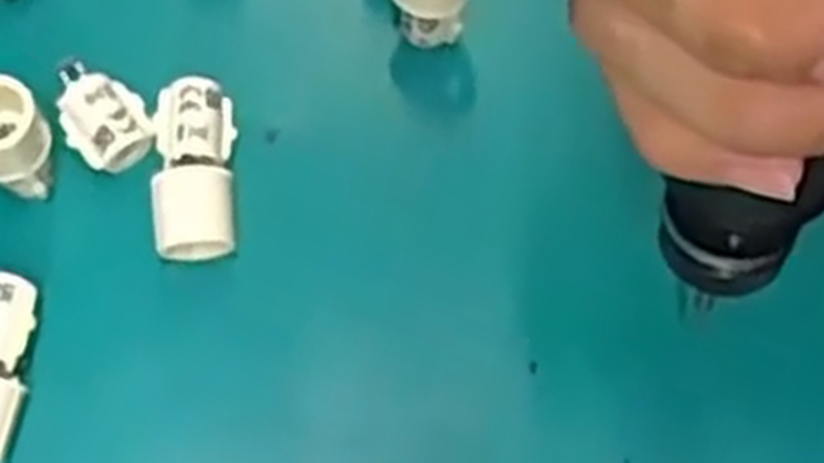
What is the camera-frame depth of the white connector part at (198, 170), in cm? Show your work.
Opposite edges: (194, 76), (193, 264)
True span across the view ≈ 4.6 cm
Apparent span = sqrt((194 - 193)^2 + (264 - 76)^2) = 188 px
Focal length ≈ 1400 px
Distance from the camera = focal length * true span / apparent span = 1400 * 4.6 / 188 = 34.3 cm
